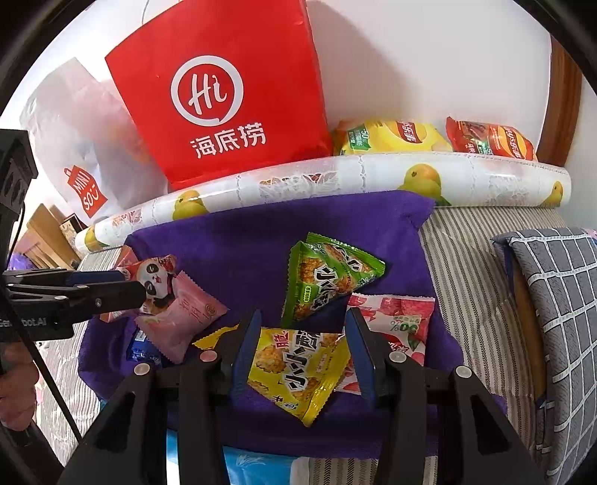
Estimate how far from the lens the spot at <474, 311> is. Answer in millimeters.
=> Its depth is about 155 millimetres.
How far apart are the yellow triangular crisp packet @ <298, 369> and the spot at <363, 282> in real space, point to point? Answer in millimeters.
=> roughly 83 millimetres
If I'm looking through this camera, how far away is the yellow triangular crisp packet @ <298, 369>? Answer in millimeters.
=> Around 121 millimetres.
